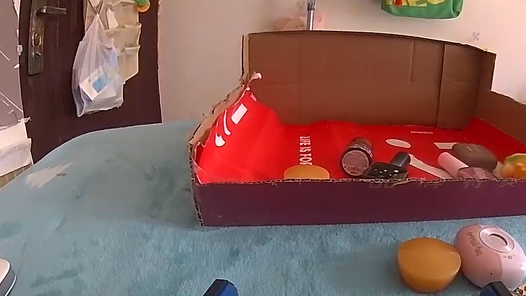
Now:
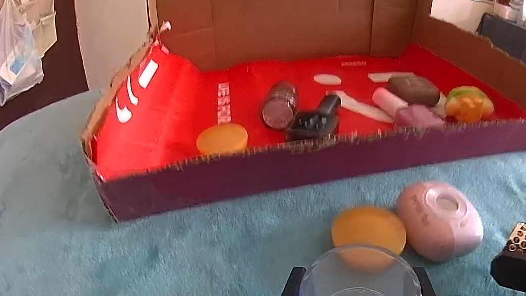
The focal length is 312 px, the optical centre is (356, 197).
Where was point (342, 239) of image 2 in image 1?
[406, 262]
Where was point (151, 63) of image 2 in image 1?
[242, 106]
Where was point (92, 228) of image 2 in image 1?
[175, 226]
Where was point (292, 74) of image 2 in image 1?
[367, 134]
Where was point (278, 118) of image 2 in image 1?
[355, 167]
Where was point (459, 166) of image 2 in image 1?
[510, 220]
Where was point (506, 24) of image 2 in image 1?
out of view
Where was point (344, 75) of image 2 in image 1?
[413, 141]
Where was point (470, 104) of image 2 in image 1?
[523, 167]
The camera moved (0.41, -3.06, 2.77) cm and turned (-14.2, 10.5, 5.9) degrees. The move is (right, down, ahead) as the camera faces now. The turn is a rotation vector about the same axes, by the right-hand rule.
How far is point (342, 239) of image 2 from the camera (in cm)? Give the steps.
In image 1: (406, 262)
Lens distortion: small
Without the rotation = (406, 262) rotated by (14.2, -10.5, -5.9) degrees = (350, 181)
Parallax in y = 181 - 239 = -58 px
Pixels from centre = 181 - 197 = -16 px
Depth = (focal length * move down - pixels from centre * move ahead) / parallax = (312 * (-3.06) - (-16) * 2.77) / (-58) = (-954.72 - (-44.32)) / (-58) = -910.4 / (-58) = 15.7 cm
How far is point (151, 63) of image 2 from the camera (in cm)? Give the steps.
In image 1: (242, 106)
Lens distortion: too large to triangulate
Depth by eye ~ 25.2 cm
